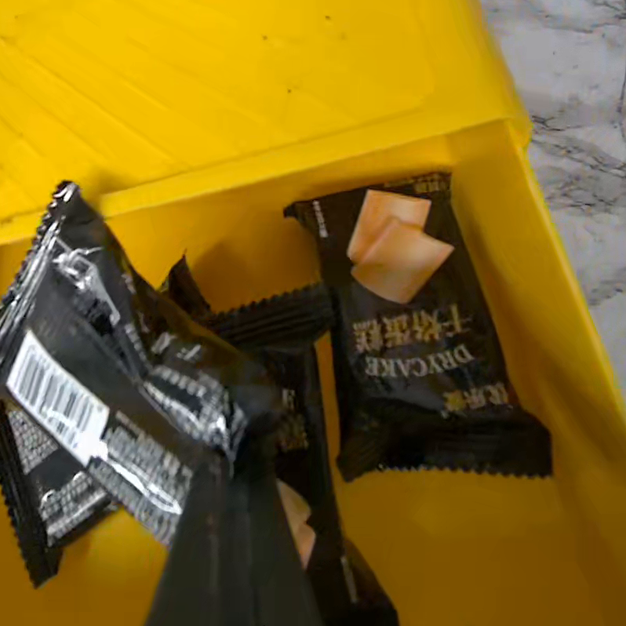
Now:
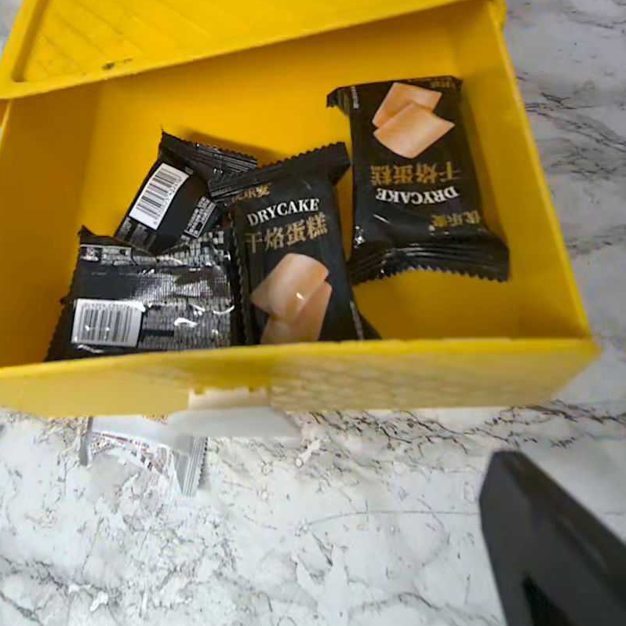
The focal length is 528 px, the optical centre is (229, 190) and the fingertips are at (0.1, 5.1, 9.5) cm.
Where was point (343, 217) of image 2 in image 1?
[325, 398]
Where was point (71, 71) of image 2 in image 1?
out of view
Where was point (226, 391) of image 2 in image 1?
out of view
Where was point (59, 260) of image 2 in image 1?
out of view
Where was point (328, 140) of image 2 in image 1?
[291, 282]
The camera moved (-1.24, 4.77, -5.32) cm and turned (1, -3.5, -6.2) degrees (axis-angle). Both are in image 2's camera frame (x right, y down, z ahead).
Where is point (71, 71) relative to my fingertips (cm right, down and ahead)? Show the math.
Match in image 1: out of view, so can't triangulate
Depth by eye ≈ 20.5 cm
Right of the camera ≈ -6.1 cm
Down from the camera ≈ -4.3 cm
From the fingertips = (right, down, depth) - fingertips = (-6.1, -4.3, 20.5) - (0.1, 5.1, 9.5) = (-6.2, -9.4, 11.0) cm
If I closed now, would that point be between the fingertips? no
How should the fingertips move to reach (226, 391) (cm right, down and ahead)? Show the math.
Match in image 1: out of view, so can't triangulate
Depth by eye ≈ 15.4 cm
Right of the camera ≈ -0.1 cm
Down from the camera ≈ 5.5 cm
From the fingertips = (right, down, depth) - fingertips = (-0.1, 5.5, 15.4) - (0.1, 5.1, 9.5) = (-0.2, 0.4, 5.9) cm
If I closed now, would that point be between the fingertips? no
